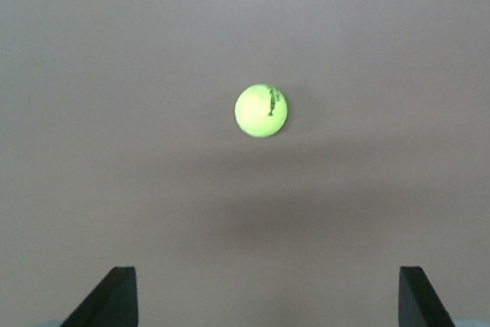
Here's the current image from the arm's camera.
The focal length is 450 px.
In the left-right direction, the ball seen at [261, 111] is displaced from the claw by 3.5 centimetres left.
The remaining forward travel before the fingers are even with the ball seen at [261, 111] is 38.2 centimetres.
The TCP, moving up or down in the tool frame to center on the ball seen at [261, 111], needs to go 2.2 centimetres up.
